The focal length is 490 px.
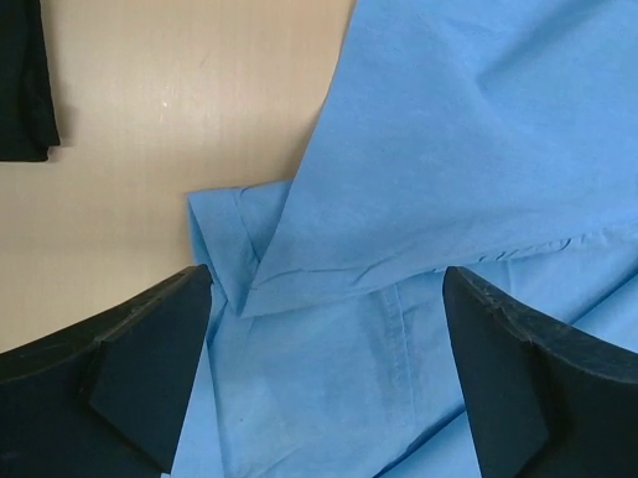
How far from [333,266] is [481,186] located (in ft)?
0.275

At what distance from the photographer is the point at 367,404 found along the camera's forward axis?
0.812ft

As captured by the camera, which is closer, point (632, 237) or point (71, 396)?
point (71, 396)

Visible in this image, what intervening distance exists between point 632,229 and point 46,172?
291 mm

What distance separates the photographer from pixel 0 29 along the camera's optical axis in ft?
0.603

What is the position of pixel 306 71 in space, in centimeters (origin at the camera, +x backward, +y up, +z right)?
(-22.4, 7.8, -0.6)

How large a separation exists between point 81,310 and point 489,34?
0.774 feet

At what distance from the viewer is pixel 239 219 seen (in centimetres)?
22.4

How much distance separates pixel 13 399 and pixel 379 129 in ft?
0.637

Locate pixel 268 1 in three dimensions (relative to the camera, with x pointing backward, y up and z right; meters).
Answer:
(-0.216, 0.107, -0.023)

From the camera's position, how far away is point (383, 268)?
23.6 cm

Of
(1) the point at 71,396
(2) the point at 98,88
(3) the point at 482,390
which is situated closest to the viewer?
(1) the point at 71,396

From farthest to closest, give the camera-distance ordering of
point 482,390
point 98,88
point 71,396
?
point 98,88, point 482,390, point 71,396

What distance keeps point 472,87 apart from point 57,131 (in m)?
0.191

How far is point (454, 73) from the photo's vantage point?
0.232 metres

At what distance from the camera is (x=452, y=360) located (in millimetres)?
252

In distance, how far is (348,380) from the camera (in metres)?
0.245

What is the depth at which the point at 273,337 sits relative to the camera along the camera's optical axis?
23.6 centimetres

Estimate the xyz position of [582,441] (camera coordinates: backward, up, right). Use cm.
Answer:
(-6.4, -2.7, 3.6)

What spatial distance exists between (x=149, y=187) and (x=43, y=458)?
6.53 inches

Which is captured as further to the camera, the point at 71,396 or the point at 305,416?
the point at 305,416

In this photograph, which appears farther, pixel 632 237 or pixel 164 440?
pixel 632 237

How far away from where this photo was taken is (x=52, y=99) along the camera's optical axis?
205 mm
